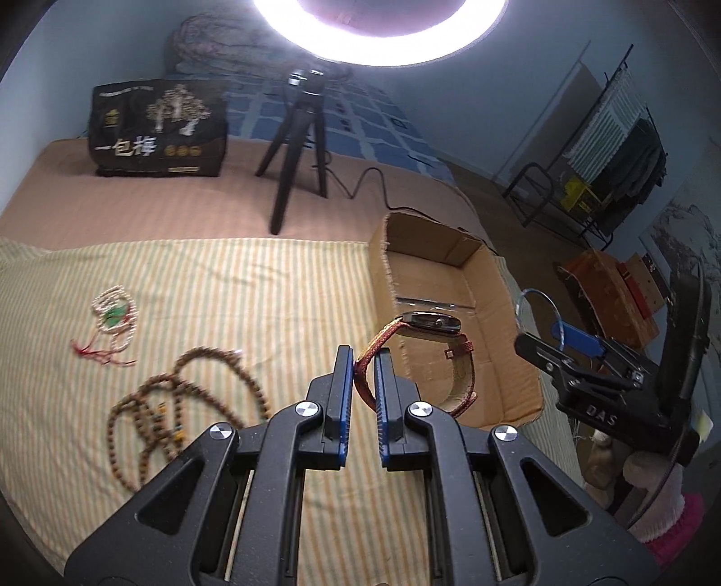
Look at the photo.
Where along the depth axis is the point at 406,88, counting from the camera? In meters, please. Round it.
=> 1.31 m
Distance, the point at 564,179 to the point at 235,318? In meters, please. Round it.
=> 2.39 m
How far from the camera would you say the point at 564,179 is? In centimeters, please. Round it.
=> 165 cm
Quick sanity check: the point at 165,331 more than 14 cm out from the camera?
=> yes
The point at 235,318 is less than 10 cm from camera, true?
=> no
